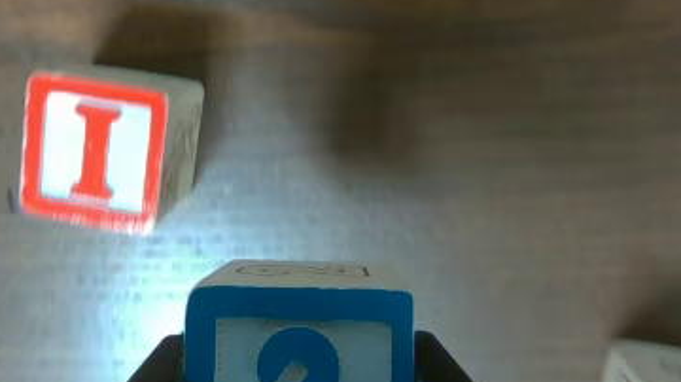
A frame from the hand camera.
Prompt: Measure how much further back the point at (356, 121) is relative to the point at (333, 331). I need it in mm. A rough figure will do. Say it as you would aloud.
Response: seventy millimetres

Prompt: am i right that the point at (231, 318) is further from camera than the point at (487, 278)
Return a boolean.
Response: false

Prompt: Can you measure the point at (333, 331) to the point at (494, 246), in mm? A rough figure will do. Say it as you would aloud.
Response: eighty-five millimetres

